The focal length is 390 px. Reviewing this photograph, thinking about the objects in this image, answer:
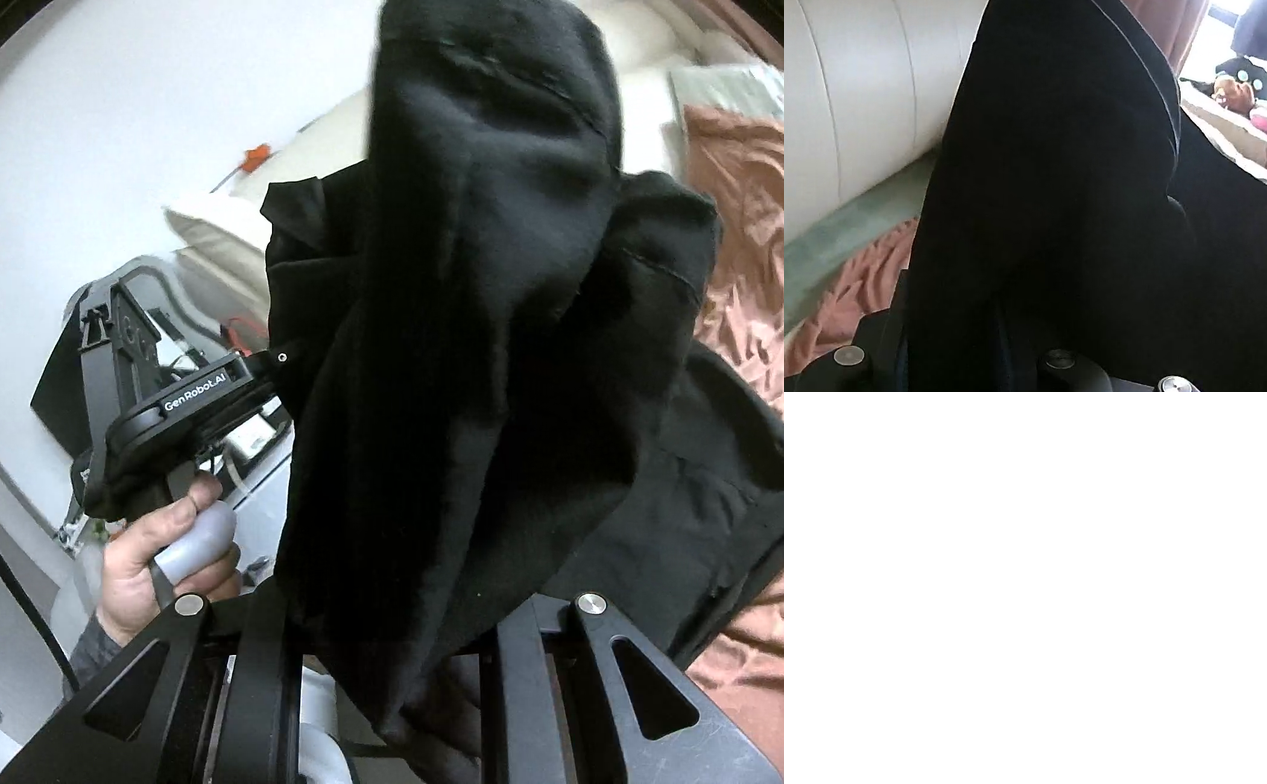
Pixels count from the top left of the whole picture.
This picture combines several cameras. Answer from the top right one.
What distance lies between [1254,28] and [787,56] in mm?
2241

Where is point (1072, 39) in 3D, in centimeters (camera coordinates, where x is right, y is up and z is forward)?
(1.3, 4.0, 9.5)

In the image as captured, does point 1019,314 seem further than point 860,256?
No

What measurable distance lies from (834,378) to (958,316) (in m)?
0.03

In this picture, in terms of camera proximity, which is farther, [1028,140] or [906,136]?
[906,136]

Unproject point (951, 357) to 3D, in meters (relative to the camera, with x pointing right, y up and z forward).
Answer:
(-0.017, -0.040, 0.090)

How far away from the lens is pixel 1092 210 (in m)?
0.10

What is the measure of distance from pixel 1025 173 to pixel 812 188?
46.9 centimetres

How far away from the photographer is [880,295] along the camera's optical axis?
51.2 centimetres

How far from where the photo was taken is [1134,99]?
4.06 inches

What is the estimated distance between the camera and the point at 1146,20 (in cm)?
149.6

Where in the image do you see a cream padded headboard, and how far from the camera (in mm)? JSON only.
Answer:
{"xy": [822, 71], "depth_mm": 425}

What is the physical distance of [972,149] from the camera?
0.295 feet

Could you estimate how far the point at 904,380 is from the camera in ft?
0.24

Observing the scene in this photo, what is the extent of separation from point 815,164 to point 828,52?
0.15 meters

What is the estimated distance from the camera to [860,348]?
0.08 m

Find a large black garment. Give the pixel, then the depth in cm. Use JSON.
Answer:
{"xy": [1077, 185], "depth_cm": 9.7}

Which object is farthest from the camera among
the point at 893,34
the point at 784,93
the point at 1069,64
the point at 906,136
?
the point at 906,136

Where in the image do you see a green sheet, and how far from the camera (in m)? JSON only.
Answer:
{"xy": [822, 249], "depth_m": 0.545}

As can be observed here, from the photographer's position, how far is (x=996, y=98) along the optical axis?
0.09 metres
